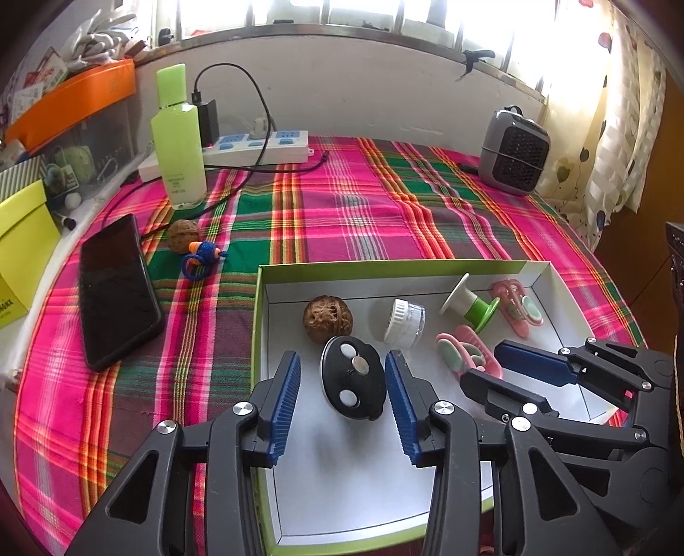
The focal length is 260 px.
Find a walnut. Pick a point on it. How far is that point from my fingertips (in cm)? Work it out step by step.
Where the fingertips would meet: at (341, 359), depth ≈ 13.1 cm
Walnut: at (328, 320), depth ≈ 14.0 cm
Ahead = object depth - fingertip depth = 14.0 - 13.1 = 0.9 cm
Right of the fingertips ≈ -0.7 cm
Down from the fingertips ≈ -1.9 cm
Total distance = √(ahead² + right² + down²) = √(0.9² + (-0.7)² + (-1.9)²) = 2.2 cm
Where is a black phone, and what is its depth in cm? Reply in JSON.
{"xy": [118, 291], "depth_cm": 15.1}
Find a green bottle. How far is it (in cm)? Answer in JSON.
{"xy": [178, 141], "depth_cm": 18.4}
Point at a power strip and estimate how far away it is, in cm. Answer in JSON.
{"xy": [257, 148], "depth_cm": 29.1}
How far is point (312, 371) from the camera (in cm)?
14.5
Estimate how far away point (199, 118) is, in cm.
25.6
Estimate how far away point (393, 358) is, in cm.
11.2
